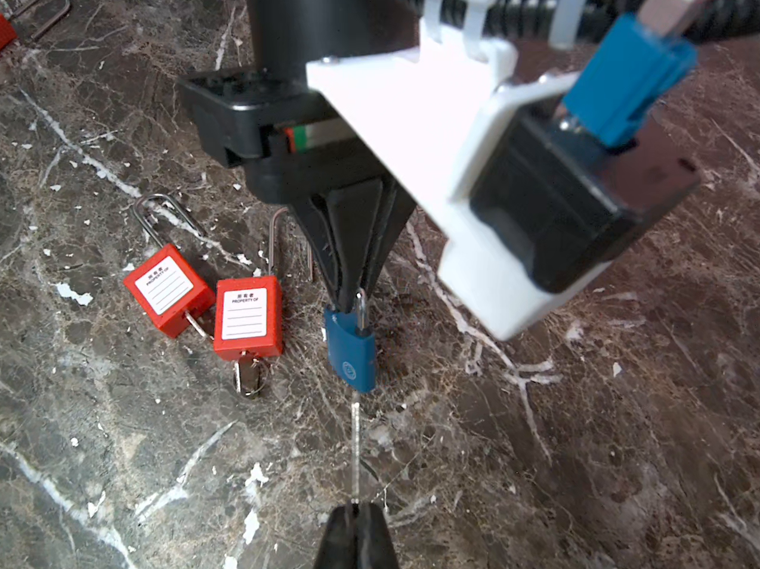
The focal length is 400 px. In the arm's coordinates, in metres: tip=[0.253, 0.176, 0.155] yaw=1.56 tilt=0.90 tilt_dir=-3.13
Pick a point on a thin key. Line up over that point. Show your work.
Thin key: at (356, 454)
Spot straight below the gripper: (353, 506)
Error right in the picture ≈ 0.002 m
Error up in the picture ≈ 0.025 m
Picture right, in the arm's axes = (cos(yaw), sin(yaw)) = (cos(1.56), sin(1.56)) = (0.011, 1.000)
Picture up, in the arm's axes = (-sin(yaw), cos(yaw)) = (-1.000, 0.011)
Move = error right × picture right + error up × picture up = 0.002 × (0.011, 1.000) + 0.025 × (-1.000, 0.011) = (-0.025, 0.002) m
New position = tip + move = (0.253, 0.176) + (-0.025, 0.002) = (0.228, 0.178) m
Distance to move = √((-0.025)² + 0.002²) = 0.025 m
Already lined up (within 0.02 m)? 0.025 ≥ 0.02, so no
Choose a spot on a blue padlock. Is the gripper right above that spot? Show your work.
Blue padlock: at (349, 352)
Spot straight below the gripper: (353, 506)
Error right in the picture ≈ -0.001 m
Error up in the picture ≈ 0.068 m
Picture right, in the arm's axes = (cos(yaw), sin(yaw)) = (cos(1.56), sin(1.56)) = (0.011, 1.000)
Picture up, in the arm's axes = (-sin(yaw), cos(yaw)) = (-1.000, 0.011)
Move = error right × picture right + error up × picture up = -0.001 × (0.011, 1.000) + 0.068 × (-1.000, 0.011) = (-0.068, 0.000) m
New position = tip + move = (0.253, 0.176) + (-0.068, 0.000) = (0.185, 0.176) m
Distance to move = √((-0.068)² + 0.000²) = 0.068 m
Lined up (within 0.02 m)? 0.068 ≥ 0.02, so no
